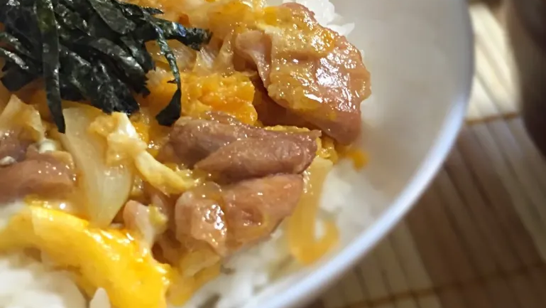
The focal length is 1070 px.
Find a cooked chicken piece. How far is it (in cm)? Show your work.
Position in the image: (239, 147)
Edges: (168, 141), (314, 154)
Size in the image = √((314 − 168)² + (154 − 141)²) = 147 px
True size ≈ 4.9 cm
Distance = focal length × true size ÷ size in the image = 1070 × 4.9 ÷ 147 = 35.7 cm
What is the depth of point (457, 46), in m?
0.368
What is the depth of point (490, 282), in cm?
36.4
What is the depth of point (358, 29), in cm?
41.2
